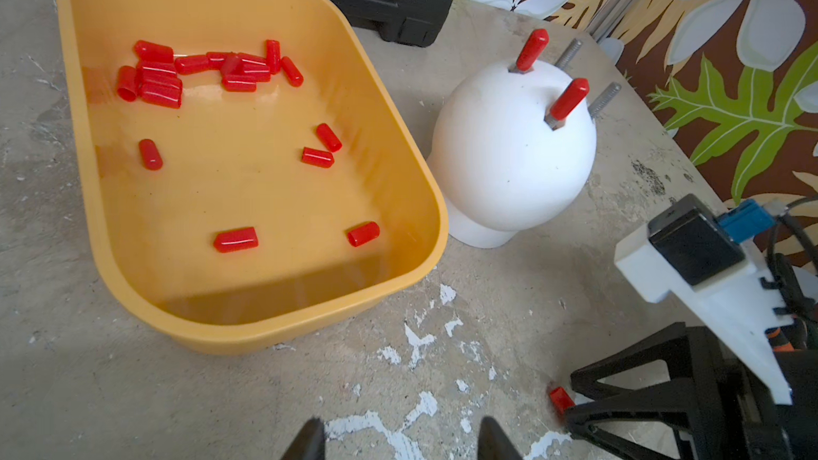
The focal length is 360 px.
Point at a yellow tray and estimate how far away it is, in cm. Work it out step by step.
Position in the image: (231, 302)
Endpoints: (78, 165), (398, 115)
Span in the image = √((398 - 78)² + (165 - 115)²) = 324 px
True span ≈ 16.2 cm
Depth = focal length × true span / span in the image = 360 × 16.2 / 324 = 18.0 cm
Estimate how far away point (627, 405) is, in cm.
20.3
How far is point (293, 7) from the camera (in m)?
0.274
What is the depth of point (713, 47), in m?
0.594
